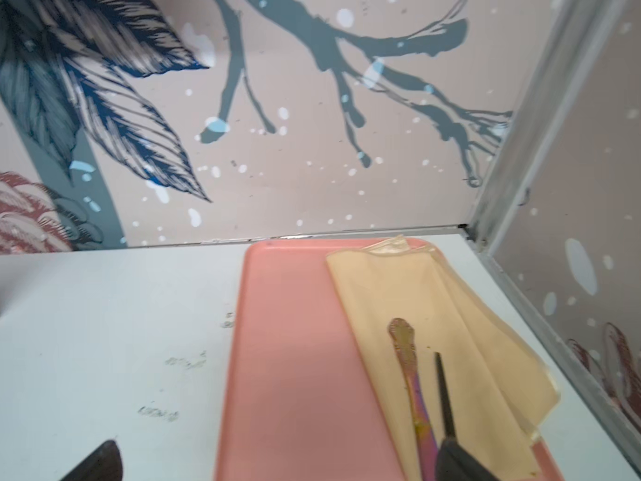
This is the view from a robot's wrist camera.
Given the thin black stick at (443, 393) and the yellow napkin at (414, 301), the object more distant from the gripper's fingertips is the yellow napkin.
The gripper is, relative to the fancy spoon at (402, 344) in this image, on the left.
